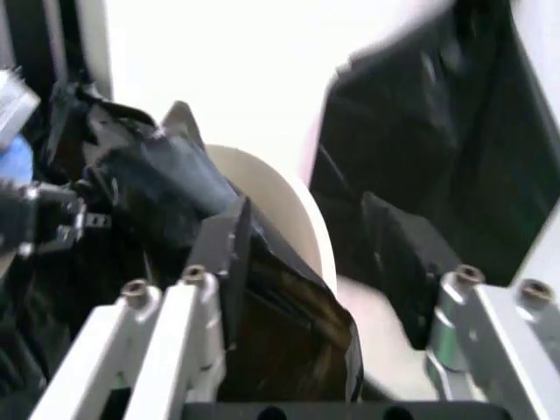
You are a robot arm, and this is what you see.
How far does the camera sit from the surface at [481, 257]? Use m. 0.389m
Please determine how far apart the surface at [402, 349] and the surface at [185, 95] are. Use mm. 670mm
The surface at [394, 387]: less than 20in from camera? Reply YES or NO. NO
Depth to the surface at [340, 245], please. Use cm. 50.1cm
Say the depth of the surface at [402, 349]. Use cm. 58.8cm
